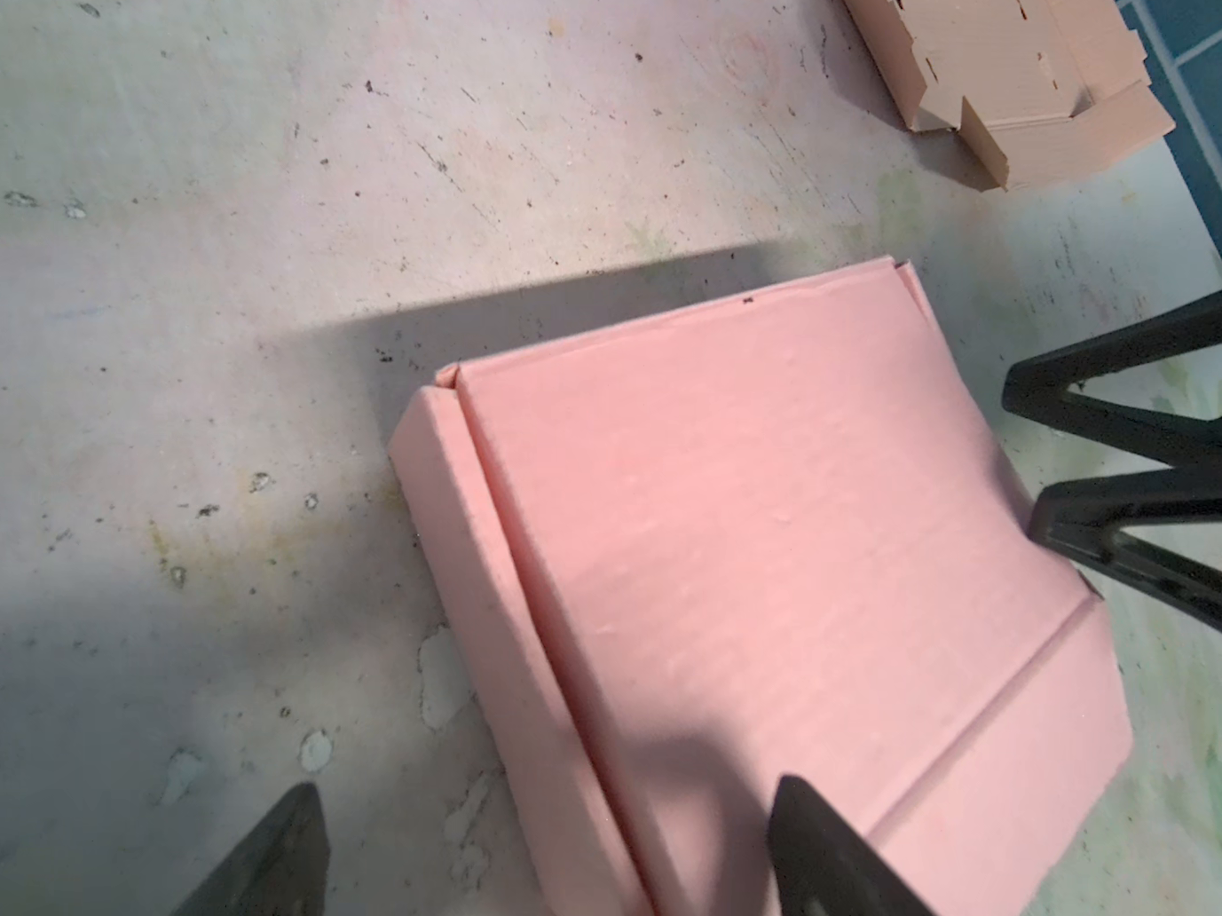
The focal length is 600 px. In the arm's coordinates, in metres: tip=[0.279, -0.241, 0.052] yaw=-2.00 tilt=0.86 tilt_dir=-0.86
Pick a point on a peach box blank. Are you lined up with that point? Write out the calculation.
Peach box blank: pixel (716, 499)
Going straight down, the gripper lands at: (448, 766)
Error right in the image ≈ 0.039 m
Error up in the image ≈ 0.050 m
Image right, in the arm's axes = (cos(yaw), sin(yaw)) = (cos(-2.00), sin(-2.00)) = (-0.416, -0.909)
Image up, in the arm's axes = (-sin(yaw), cos(yaw)) = (0.909, -0.416)
Move = error right · image right + error up · image up = 0.039 · (-0.416, -0.909) + 0.050 · (0.909, -0.416) = (0.029, -0.056) m
Goal = tip + move = (0.279, -0.241) + (0.029, -0.056) = (0.308, -0.297) m
Length of the move = √(0.029² + (-0.056)²) = 0.063 m
Lined up (within 0.02 m)? 0.063 ≥ 0.02, so no
